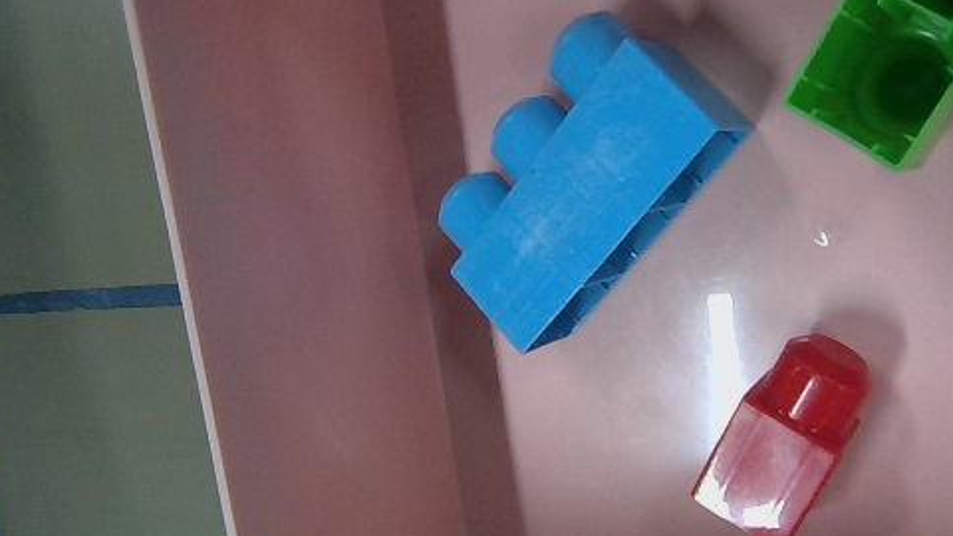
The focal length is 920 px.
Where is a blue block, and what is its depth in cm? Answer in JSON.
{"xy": [604, 169], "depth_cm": 26.6}
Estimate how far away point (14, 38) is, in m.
0.440
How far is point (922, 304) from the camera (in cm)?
26.7
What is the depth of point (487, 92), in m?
0.321
